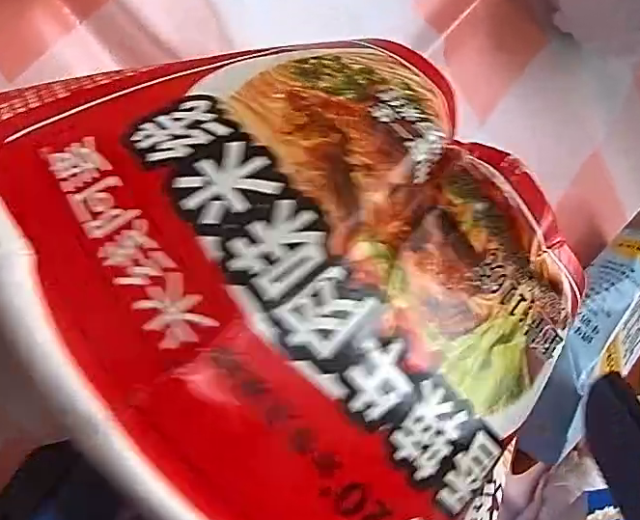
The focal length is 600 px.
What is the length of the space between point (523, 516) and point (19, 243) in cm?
24.0

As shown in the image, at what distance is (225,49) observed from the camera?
0.153 meters

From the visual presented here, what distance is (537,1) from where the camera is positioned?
0.222m

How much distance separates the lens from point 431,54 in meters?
0.193

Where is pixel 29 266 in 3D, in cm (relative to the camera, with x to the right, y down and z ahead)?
(-3.4, 0.1, 6.3)

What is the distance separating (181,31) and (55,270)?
102 mm

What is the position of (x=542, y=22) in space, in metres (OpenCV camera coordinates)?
(0.094, -0.100, 0.225)

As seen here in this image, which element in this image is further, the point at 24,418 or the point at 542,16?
the point at 542,16

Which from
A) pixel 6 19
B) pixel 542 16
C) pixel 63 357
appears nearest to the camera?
pixel 63 357

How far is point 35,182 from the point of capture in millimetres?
69

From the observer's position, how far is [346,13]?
0.567 feet

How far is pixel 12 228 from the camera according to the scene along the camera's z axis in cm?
6.5

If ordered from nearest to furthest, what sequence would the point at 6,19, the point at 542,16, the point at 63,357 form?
1. the point at 63,357
2. the point at 6,19
3. the point at 542,16

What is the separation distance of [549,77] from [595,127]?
0.138ft

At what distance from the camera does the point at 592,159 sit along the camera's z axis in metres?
0.257

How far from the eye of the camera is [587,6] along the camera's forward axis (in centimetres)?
20.1

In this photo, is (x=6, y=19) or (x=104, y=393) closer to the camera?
(x=104, y=393)

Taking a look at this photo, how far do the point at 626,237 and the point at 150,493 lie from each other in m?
0.228

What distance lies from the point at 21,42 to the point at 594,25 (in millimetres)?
205

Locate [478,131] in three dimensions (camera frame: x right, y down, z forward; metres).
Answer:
(0.058, -0.047, 0.212)

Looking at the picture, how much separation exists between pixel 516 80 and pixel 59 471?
8.27 inches

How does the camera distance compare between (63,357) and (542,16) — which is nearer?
(63,357)

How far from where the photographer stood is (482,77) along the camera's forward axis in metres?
0.209
